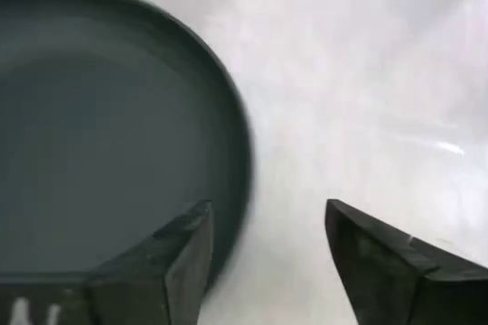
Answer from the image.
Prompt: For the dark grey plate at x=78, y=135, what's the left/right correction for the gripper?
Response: Just about 9.8 cm left.

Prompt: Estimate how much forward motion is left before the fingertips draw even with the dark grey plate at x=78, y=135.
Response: 5.4 cm ahead.

